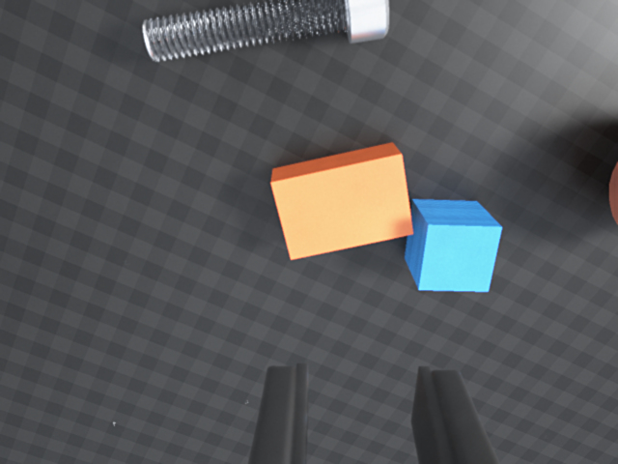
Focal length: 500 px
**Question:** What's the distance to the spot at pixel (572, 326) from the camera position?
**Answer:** 27.1 cm

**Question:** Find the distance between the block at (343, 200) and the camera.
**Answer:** 21.6 cm

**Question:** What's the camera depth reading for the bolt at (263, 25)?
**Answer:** 18.9 cm

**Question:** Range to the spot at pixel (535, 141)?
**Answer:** 22.9 cm

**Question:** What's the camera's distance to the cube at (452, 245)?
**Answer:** 21.4 cm

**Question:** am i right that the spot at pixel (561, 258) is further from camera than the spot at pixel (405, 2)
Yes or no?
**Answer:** yes

